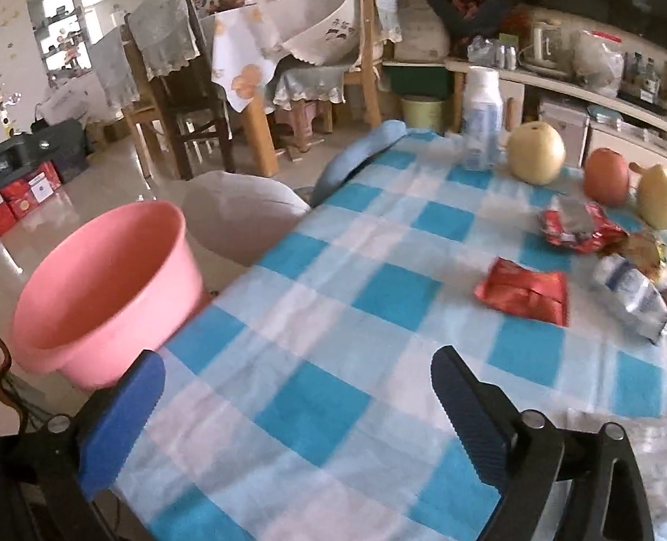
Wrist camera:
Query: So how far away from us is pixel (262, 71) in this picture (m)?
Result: 1.109 meters.
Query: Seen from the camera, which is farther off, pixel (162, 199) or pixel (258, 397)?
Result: Pixel (162, 199).
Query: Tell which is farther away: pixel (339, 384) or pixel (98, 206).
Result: Pixel (98, 206).
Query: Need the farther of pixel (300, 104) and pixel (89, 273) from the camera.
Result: Pixel (300, 104).
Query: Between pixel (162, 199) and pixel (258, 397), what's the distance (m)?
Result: 1.578 meters.
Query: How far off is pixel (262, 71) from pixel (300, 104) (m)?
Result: 0.405 meters.
